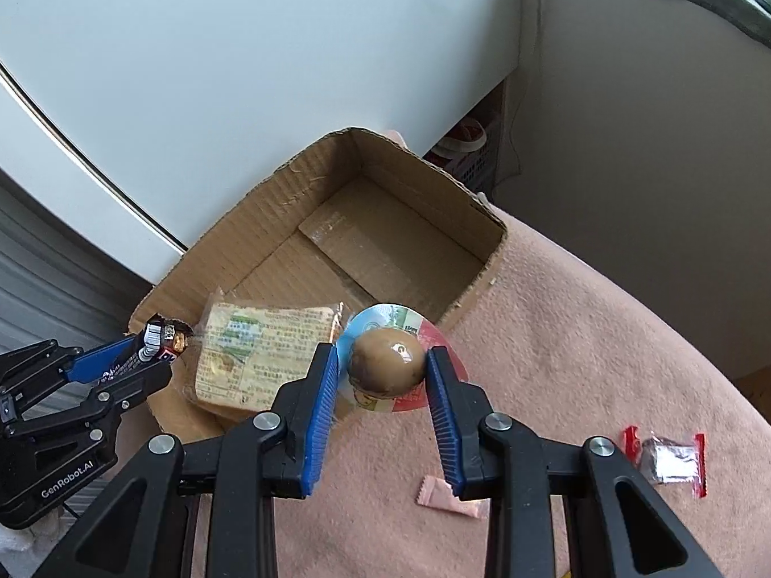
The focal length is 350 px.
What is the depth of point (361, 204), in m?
0.30
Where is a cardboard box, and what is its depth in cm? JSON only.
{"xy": [361, 223], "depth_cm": 29.1}
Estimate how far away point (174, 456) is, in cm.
5.9
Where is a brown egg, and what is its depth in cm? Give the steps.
Position in the image: (386, 367)
Endpoints: (386, 327), (386, 399)
Apparent span = 399 - 327 = 72 px
Actual span ~ 2.5 cm
Distance = focal length * actual span / apparent span = 350 * 2.5 / 72 = 12.2 cm
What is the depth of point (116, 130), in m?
0.17
